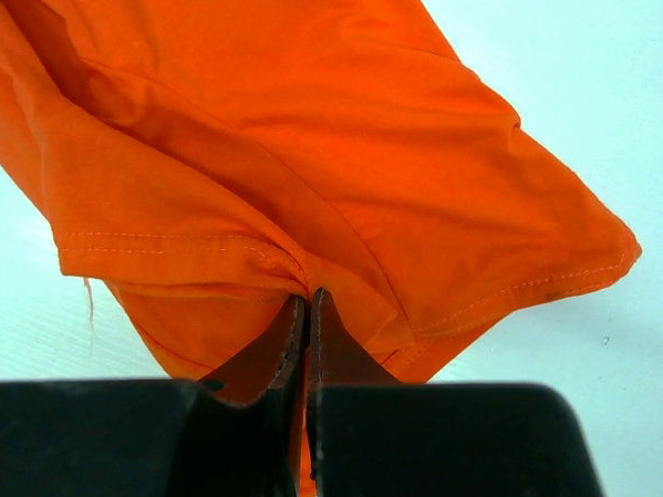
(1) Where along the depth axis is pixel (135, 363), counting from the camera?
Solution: I'd say 23.3 cm.
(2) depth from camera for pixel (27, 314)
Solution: 22.7 cm.
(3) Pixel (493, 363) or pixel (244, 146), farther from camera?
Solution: Pixel (493, 363) lies farther out.
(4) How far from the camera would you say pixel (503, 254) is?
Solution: 21.1 cm or so.
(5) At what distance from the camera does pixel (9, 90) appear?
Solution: Its depth is about 19.8 cm.
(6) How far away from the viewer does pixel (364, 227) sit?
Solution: About 21.3 cm from the camera.
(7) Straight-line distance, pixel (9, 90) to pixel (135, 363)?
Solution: They're about 14.6 cm apart.
